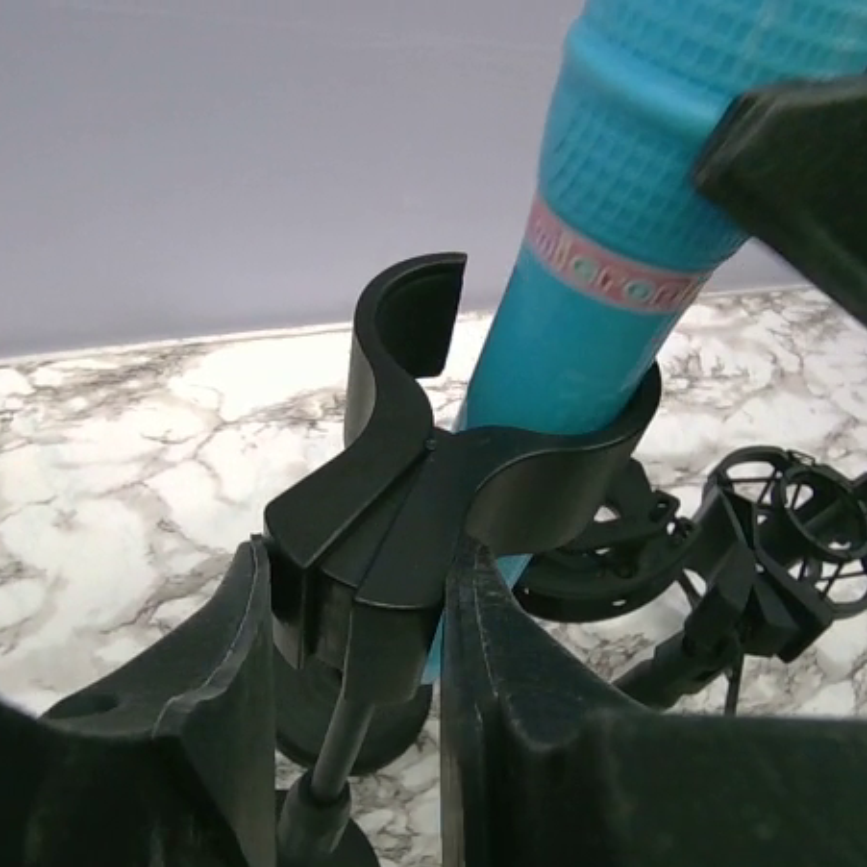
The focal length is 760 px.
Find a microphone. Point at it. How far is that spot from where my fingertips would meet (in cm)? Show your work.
Where the fingertips would meet: at (378, 565), depth ≈ 14.9 cm
Microphone: at (621, 248), depth ≈ 13.0 cm
Ahead = object depth - fingertip depth = 13.0 - 14.9 = -1.9 cm
Right of the fingertips ≈ 4.3 cm
Down from the fingertips ≈ -5.7 cm
Straight-line distance = √(ahead² + right² + down²) = √((-1.9)² + 4.3² + (-5.7)²) = 7.4 cm
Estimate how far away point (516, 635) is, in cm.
9.5
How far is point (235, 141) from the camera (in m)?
0.479
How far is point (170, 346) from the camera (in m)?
0.578
